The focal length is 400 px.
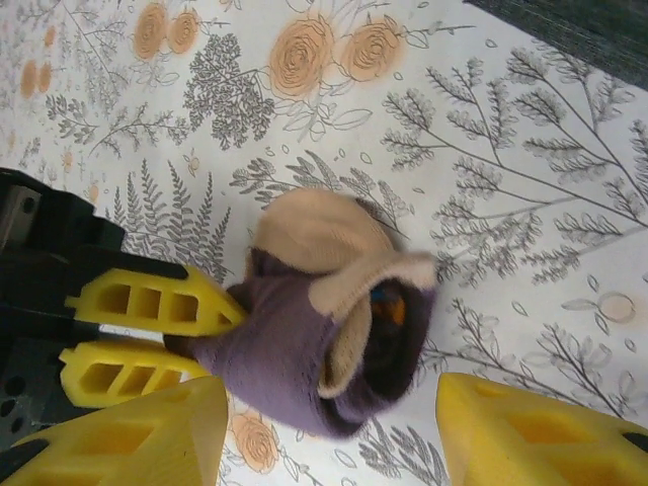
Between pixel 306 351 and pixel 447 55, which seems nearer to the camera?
pixel 306 351

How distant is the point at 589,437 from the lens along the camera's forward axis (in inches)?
2.43

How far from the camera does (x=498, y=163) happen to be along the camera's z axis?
0.144 metres

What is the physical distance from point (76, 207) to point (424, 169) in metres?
0.143

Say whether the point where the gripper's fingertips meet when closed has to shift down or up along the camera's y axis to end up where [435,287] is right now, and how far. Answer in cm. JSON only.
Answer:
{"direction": "up", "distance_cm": 1.8}

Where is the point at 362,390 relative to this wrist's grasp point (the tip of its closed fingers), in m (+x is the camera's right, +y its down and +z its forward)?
(0.010, 0.012, 0.034)

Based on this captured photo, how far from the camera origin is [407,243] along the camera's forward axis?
0.162 m

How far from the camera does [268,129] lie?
209mm

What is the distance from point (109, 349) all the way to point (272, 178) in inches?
4.30

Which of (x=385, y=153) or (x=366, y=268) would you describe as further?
(x=385, y=153)

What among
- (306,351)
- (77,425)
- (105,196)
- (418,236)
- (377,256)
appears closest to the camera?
(77,425)

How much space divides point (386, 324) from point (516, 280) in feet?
0.160

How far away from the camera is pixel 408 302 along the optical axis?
0.148 meters

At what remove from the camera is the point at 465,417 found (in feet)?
0.250

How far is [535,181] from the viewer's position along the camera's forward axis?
0.137 metres

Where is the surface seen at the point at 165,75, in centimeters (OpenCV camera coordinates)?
(-10.9, -11.2, 26.4)

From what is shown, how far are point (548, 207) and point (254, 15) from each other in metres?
0.184

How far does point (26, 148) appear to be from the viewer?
39.3cm

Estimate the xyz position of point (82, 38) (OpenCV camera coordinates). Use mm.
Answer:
(-210, -175, 335)

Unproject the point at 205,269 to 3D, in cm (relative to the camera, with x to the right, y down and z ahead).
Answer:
(-7.2, 1.6, 23.2)

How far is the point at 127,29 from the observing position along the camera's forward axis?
0.295 m

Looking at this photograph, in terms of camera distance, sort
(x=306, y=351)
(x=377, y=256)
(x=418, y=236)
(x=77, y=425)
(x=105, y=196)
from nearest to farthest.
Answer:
(x=77, y=425), (x=306, y=351), (x=377, y=256), (x=418, y=236), (x=105, y=196)

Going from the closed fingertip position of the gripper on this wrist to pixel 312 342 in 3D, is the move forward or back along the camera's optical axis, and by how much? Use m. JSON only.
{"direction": "forward", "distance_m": 0.024}

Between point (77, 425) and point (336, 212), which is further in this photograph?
point (336, 212)

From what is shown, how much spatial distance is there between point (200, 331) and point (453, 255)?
0.100m

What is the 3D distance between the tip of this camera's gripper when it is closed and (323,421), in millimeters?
27

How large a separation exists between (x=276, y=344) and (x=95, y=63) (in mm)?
316
